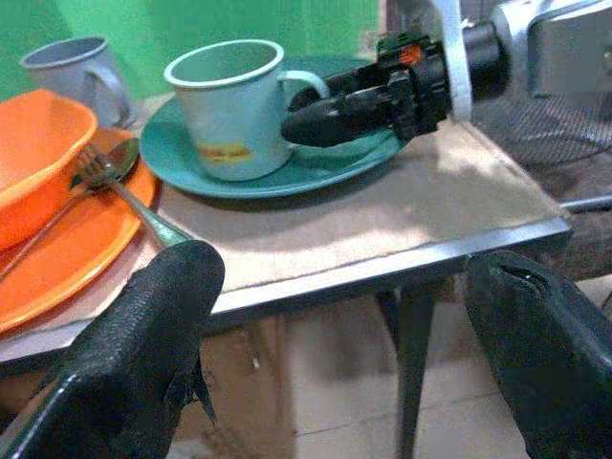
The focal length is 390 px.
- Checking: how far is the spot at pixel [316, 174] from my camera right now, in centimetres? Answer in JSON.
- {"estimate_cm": 26.9}
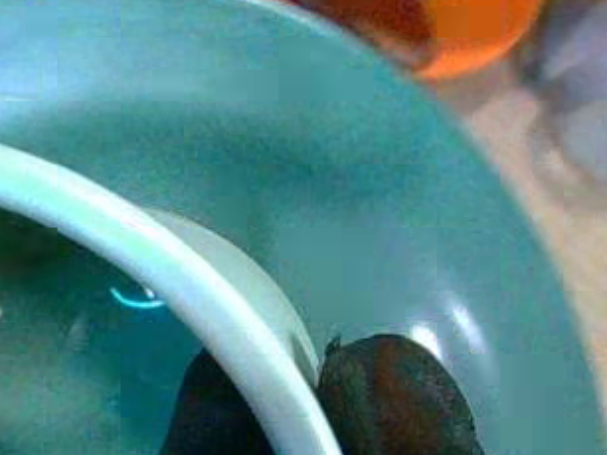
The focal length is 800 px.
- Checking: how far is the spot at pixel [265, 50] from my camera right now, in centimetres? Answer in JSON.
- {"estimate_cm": 16.4}
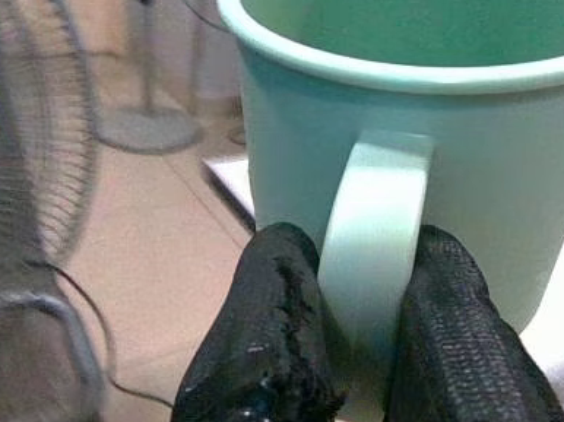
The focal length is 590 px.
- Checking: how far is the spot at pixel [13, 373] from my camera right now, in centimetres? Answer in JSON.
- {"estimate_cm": 55.1}
